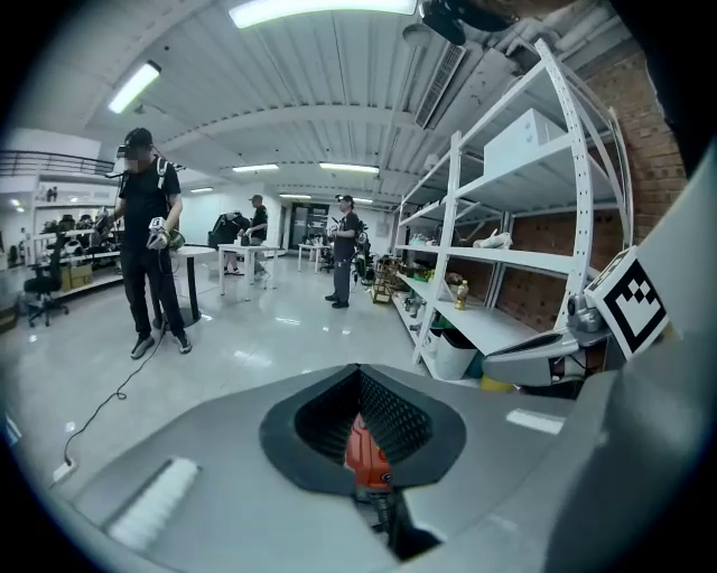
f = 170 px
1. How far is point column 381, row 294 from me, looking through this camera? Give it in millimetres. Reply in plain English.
In this image, the depth of point column 381, row 294 is roughly 2947 millimetres.
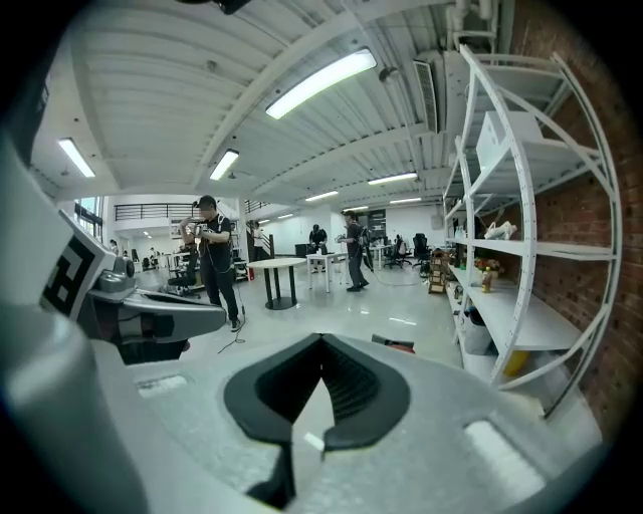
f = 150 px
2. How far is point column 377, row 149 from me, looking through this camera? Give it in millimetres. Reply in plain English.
In this image, the depth of point column 377, row 149 is roughly 2661 millimetres.
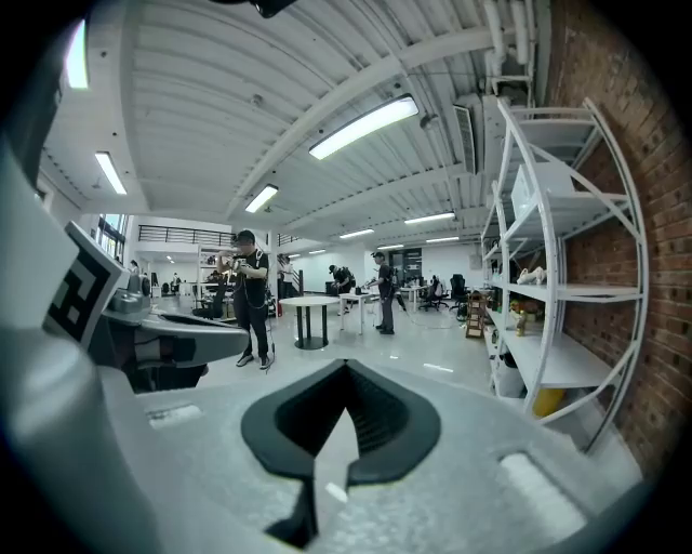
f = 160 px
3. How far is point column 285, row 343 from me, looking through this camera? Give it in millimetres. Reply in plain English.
In this image, the depth of point column 285, row 343 is roughly 2557 millimetres.
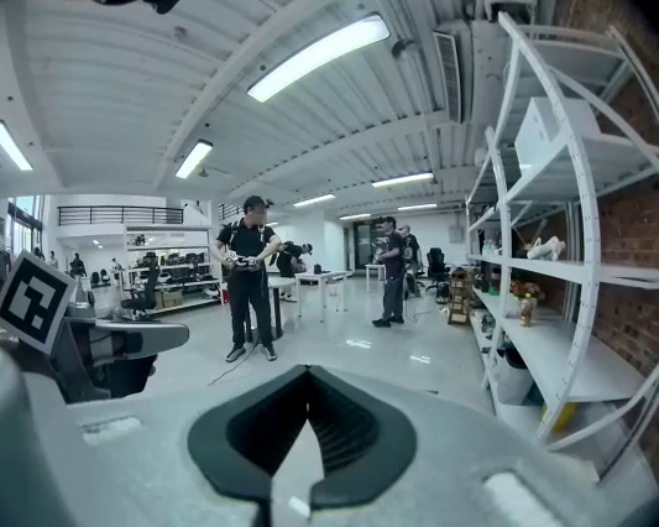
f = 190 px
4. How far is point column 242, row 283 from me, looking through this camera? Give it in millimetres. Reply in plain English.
In this image, the depth of point column 242, row 283 is roughly 1671 millimetres.
